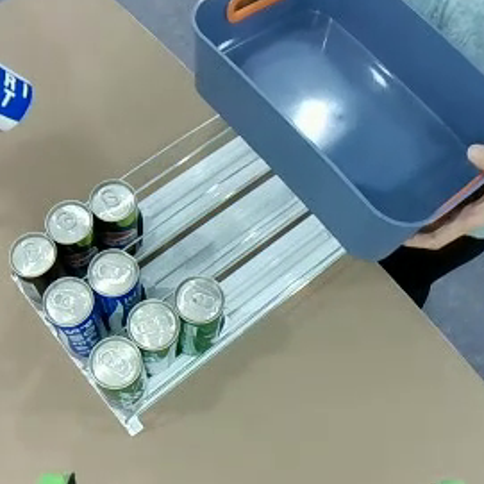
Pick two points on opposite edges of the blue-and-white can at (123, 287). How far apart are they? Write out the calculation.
True span ≈ 4.4 cm
Opposite edges: (97, 296), (139, 282)
Span in pixels = sqrt((139 - 97)^2 + (296 - 282)^2) = 44 px
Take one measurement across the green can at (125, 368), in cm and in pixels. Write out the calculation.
True span ≈ 4.8 cm
Opposite edges: (99, 385), (142, 359)
Span in pixels = sqrt((142 - 99)^2 + (385 - 359)^2) = 50 px
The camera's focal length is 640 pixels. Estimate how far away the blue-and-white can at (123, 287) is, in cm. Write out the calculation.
Distance = focal length * true span / span in pixels = 640 * 4.4 / 44 = 64.0 cm
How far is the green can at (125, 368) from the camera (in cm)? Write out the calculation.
Distance = focal length * true span / span in pixels = 640 * 4.8 / 50 = 61.4 cm
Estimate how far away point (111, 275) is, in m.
0.63
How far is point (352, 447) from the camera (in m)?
0.74
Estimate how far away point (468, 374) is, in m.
0.78
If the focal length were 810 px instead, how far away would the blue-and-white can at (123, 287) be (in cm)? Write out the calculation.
Distance = focal length * true span / span in pixels = 810 * 4.4 / 44 = 81.0 cm
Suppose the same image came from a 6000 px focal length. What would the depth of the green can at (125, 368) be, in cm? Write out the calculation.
Distance = focal length * true span / span in pixels = 6000 * 4.8 / 50 = 576.0 cm
